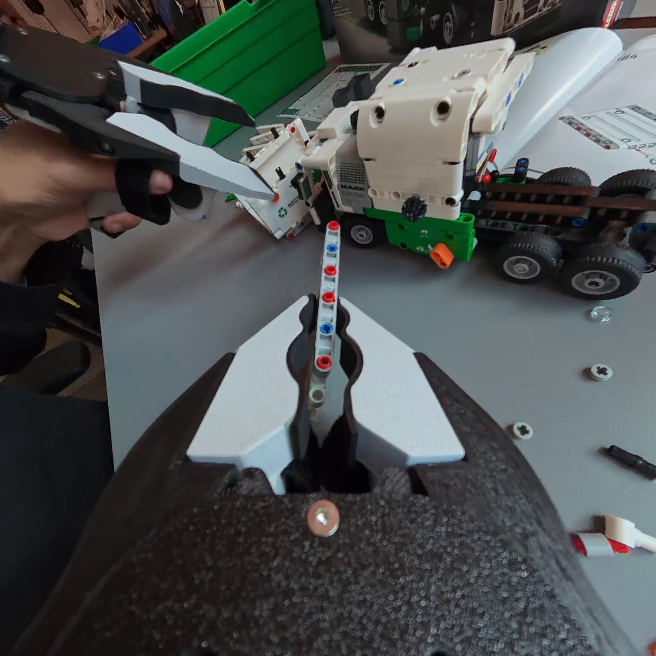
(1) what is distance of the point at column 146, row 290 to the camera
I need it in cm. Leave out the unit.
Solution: 30.8
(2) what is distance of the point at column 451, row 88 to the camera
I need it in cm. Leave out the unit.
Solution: 11.9
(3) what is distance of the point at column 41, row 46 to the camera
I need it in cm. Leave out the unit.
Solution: 16.1
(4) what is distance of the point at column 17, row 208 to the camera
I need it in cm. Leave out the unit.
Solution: 18.7
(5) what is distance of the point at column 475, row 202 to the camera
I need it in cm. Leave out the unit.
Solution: 17.1
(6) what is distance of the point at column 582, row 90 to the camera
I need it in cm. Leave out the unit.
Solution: 22.7
